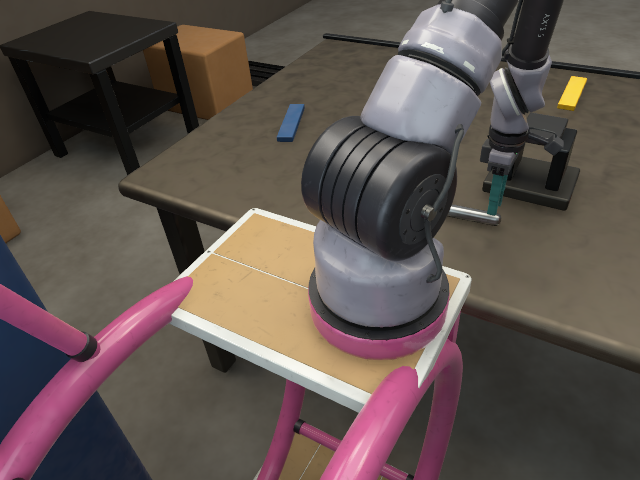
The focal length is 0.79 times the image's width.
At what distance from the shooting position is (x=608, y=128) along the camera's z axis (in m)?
1.323

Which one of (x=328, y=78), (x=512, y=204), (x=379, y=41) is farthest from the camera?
(x=379, y=41)

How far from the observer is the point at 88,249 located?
7.875 ft

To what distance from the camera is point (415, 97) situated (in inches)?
19.37

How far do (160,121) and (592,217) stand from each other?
114.50 inches

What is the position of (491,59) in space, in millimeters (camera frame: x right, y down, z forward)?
(170, -179, 507)

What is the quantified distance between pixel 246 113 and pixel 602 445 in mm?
1454

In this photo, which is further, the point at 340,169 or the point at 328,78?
the point at 328,78

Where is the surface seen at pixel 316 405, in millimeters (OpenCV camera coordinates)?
(-12, 548, 1692)

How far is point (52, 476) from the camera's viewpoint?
2.717 feet

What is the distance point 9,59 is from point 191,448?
2322 millimetres

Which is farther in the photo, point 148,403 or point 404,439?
point 148,403

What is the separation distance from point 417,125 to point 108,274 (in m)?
2.057

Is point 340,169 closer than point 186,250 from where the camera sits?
Yes

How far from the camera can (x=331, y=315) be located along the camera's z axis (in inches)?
24.27

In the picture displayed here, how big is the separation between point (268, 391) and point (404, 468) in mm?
511

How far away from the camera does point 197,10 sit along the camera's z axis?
12.821ft

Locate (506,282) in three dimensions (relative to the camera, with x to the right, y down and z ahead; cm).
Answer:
(34.2, 7.8, 93.7)

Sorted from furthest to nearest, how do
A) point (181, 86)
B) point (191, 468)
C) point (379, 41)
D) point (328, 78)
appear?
point (181, 86) > point (379, 41) > point (328, 78) > point (191, 468)

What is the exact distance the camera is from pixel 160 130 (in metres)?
3.266

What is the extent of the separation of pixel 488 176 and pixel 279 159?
1.699 ft

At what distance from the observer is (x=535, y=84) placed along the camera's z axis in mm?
822

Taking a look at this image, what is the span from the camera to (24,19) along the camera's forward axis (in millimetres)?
2828
